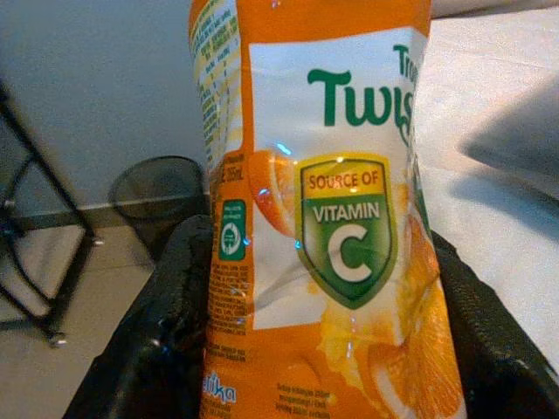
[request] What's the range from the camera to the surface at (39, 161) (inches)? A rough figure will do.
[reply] 37 inches.
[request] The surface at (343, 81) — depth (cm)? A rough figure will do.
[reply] 6 centimeters.
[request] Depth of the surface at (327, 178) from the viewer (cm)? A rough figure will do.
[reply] 6 centimeters.
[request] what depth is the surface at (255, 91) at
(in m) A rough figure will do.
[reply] 0.06 meters.
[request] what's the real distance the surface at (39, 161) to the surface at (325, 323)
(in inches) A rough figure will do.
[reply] 43 inches.
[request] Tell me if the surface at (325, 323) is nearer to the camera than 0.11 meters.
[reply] Yes.
